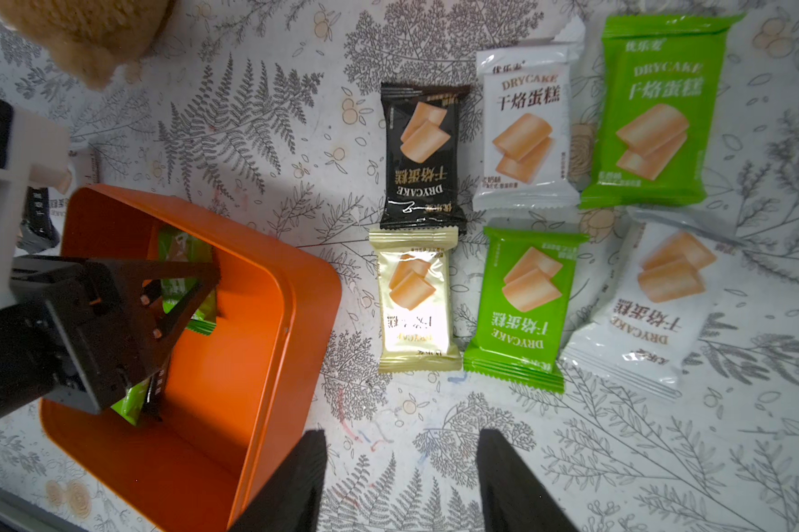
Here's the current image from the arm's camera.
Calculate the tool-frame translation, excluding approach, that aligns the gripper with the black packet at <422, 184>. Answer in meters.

Right by 0.01m, up by 0.05m.

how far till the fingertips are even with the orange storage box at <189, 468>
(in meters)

0.09m.

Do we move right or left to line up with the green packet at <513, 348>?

Right.

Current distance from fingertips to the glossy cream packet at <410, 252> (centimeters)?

10cm.

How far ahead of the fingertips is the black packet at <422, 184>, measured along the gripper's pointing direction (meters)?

0.12m.

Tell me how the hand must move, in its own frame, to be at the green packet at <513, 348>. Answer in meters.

Right by 0.06m, down by 0.02m, forward by 0.07m.

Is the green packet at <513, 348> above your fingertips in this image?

Yes.

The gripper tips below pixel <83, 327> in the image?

Yes.

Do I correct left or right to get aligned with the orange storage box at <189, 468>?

Left.

